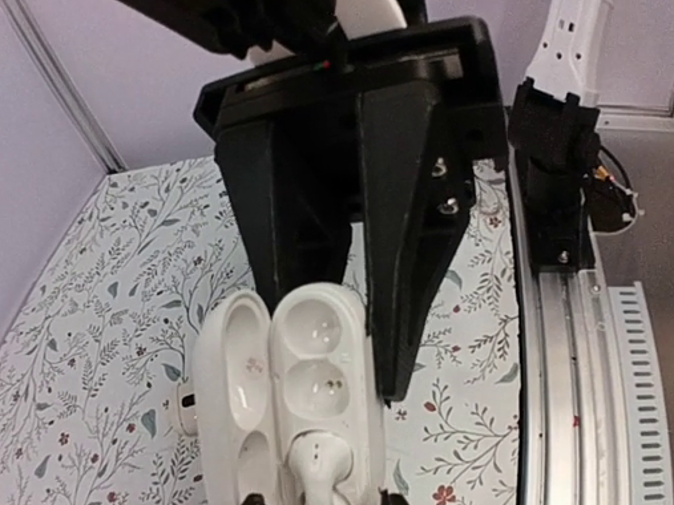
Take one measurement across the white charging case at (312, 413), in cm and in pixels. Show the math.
Physical size ≈ 4.3 cm
Edge pixels: (198, 423), (381, 408)
Apparent size = sqrt((381 - 198)^2 + (423 - 408)^2) = 184 px
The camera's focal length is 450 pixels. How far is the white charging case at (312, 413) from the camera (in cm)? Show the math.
Distance = focal length * physical size / apparent size = 450 * 4.3 / 184 = 10.5 cm
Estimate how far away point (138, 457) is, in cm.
40.9
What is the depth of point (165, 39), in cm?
61.6
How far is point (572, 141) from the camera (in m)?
0.356
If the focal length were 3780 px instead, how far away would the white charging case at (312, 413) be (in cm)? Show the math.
Distance = focal length * physical size / apparent size = 3780 * 4.3 / 184 = 88.3 cm
